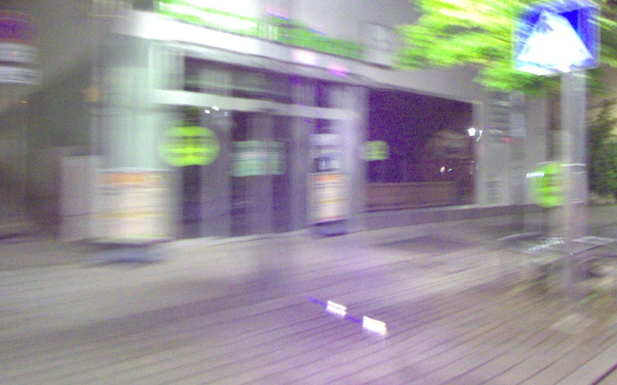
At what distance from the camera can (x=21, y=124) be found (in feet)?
40.7

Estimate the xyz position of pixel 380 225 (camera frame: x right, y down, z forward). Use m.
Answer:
(1.51, 0.66, 9.95)

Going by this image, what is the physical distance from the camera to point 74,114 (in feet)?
27.7

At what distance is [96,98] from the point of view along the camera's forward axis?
7460 millimetres

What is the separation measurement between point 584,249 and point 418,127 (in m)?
6.40

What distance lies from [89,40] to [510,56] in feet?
21.0

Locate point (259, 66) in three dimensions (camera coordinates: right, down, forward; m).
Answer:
(-0.84, -2.09, 8.15)

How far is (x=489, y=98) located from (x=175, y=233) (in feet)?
28.5

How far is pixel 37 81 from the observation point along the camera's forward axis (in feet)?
35.8

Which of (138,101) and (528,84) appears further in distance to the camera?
(138,101)

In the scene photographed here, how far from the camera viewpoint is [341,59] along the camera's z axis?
906cm

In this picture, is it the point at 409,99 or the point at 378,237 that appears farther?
the point at 409,99

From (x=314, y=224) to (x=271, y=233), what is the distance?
41.9 inches

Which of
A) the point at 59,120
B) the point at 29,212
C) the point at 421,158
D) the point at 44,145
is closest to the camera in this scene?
the point at 29,212

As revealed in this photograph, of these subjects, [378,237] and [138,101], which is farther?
[378,237]

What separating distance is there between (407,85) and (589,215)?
6776 mm

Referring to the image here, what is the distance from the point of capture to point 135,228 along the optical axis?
20.7ft

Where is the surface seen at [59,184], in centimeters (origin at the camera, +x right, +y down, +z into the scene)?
(-406, -13, 790)

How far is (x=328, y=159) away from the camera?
31.1ft

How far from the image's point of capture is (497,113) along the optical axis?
12942 mm

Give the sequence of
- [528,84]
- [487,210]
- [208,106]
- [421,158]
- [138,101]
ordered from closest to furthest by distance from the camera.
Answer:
[528,84], [138,101], [208,106], [487,210], [421,158]

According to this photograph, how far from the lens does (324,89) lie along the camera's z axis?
34.1ft

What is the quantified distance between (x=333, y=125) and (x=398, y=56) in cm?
308
